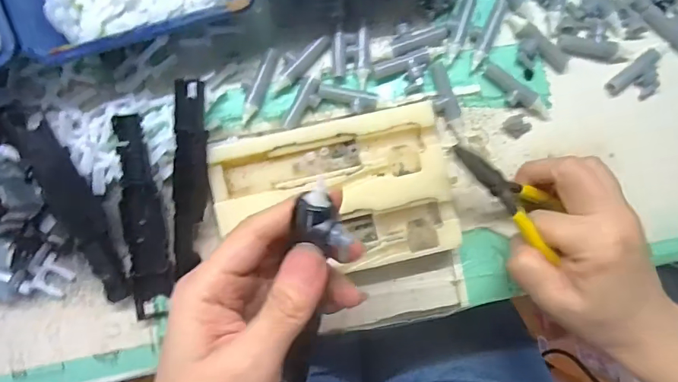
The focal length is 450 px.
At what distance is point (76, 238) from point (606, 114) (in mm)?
342

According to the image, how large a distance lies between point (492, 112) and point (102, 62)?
247mm

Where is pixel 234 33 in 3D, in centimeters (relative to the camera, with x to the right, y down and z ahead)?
(-6.5, -9.8, 28.3)

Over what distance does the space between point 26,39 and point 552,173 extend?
0.950 feet

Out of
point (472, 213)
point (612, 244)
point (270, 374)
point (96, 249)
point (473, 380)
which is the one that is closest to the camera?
point (270, 374)

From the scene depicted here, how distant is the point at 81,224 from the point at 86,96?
8.0 centimetres

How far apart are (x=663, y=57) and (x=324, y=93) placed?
0.756ft

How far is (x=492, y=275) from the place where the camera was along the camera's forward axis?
0.288 meters

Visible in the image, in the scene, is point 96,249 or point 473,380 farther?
point 473,380

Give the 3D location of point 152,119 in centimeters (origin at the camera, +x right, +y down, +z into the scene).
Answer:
(-11.2, -4.3, 27.1)

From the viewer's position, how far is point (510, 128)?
0.290 m

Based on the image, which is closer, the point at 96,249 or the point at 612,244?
the point at 612,244

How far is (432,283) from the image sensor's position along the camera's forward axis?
28.7 centimetres

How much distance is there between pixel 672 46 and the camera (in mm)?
302

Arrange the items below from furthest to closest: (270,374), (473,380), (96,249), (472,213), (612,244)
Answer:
(473,380)
(472,213)
(96,249)
(612,244)
(270,374)

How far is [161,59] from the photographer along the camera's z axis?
0.275 meters

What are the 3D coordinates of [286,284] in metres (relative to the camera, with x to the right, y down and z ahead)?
(-0.021, 0.037, 0.181)

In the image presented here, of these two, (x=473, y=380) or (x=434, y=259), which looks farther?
(x=473, y=380)

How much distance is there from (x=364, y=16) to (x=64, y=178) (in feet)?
0.676

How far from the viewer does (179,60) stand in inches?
10.95

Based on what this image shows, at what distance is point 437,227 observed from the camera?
0.878 feet

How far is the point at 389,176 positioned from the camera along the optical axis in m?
0.268

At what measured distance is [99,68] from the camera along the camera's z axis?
277 mm
